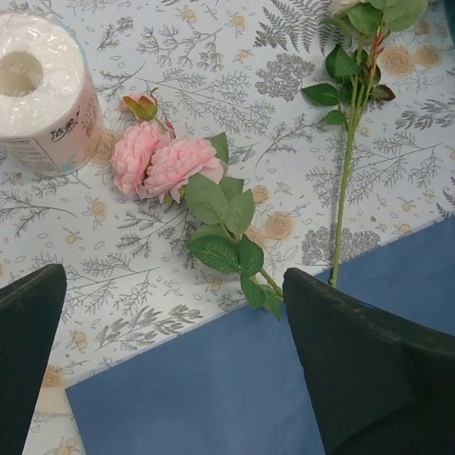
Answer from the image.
| jaw tips to the paper roll at [19, 76] forward along the gripper's pointing direction | 20.3 cm |
| L/R of the paper roll at [19, 76] w.r.t. gripper | Left |
